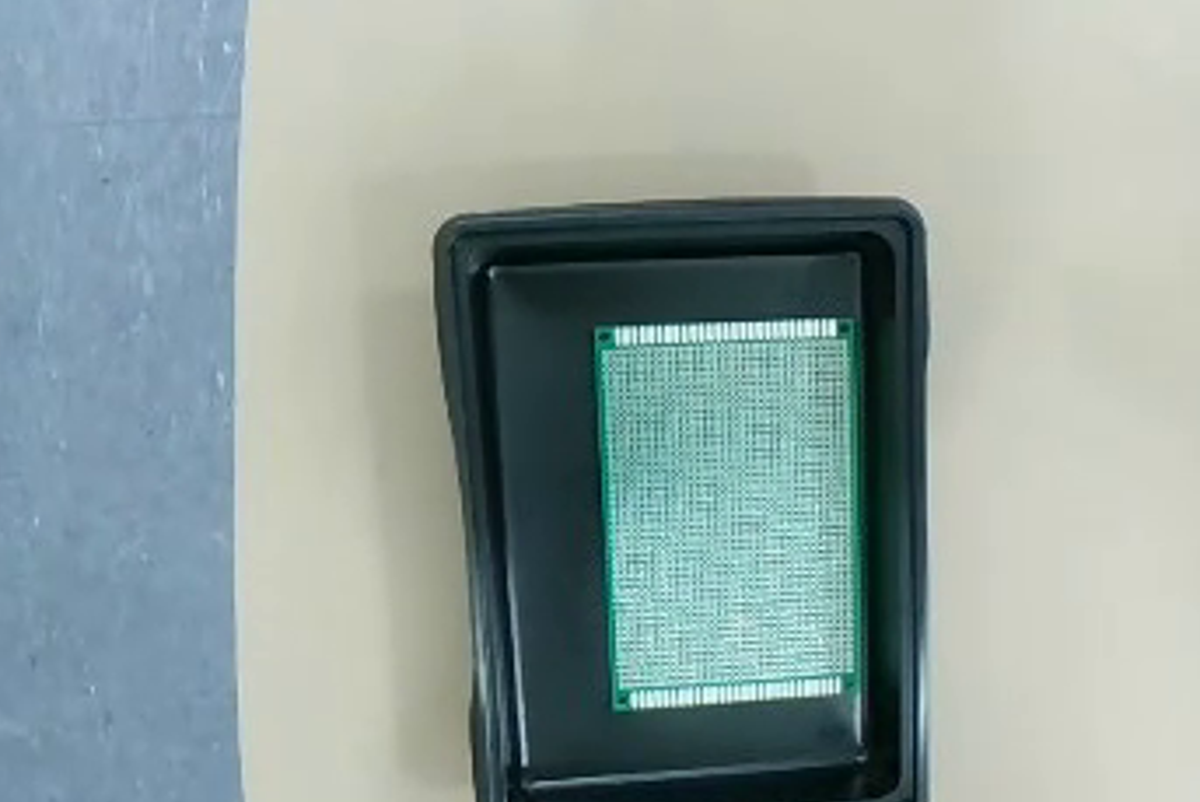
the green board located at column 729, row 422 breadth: 0.080 m
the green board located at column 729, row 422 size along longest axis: 0.119 m
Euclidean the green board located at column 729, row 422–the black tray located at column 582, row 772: 0.120 m
